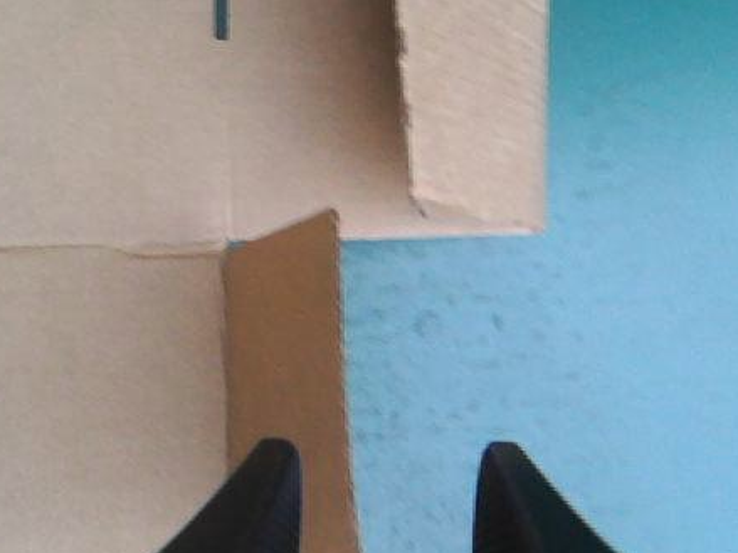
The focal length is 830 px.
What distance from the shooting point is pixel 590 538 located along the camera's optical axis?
0.300ft

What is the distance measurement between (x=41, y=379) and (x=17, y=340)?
0.043 ft

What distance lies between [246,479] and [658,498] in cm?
23.9

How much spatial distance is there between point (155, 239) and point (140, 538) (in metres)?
0.09

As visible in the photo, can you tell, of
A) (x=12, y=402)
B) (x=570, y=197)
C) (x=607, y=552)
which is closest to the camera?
(x=607, y=552)

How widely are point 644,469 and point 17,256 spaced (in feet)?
0.73

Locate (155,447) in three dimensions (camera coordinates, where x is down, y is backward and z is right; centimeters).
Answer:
(5.2, -25.4, -6.5)

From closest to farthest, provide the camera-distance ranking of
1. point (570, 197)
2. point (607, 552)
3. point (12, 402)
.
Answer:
1. point (607, 552)
2. point (12, 402)
3. point (570, 197)

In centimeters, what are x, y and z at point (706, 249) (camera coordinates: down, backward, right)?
(-1.0, -30.6, 12.4)

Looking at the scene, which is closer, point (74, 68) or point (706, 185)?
point (74, 68)

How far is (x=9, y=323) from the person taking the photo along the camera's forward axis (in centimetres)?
24.4

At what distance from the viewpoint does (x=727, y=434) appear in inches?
12.14

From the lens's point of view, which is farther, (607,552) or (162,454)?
(162,454)

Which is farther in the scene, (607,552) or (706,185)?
(706,185)

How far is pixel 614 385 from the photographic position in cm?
29.6

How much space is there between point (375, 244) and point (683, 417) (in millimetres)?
132

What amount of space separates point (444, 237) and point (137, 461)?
0.12 metres

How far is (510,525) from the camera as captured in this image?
9.5 centimetres

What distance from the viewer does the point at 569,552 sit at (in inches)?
3.44

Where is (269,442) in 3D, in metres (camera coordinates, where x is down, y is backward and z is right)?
(0.023, -0.114, -0.014)

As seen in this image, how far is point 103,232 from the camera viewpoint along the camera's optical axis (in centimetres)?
25.1

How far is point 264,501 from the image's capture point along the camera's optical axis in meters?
0.10

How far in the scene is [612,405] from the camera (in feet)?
0.97
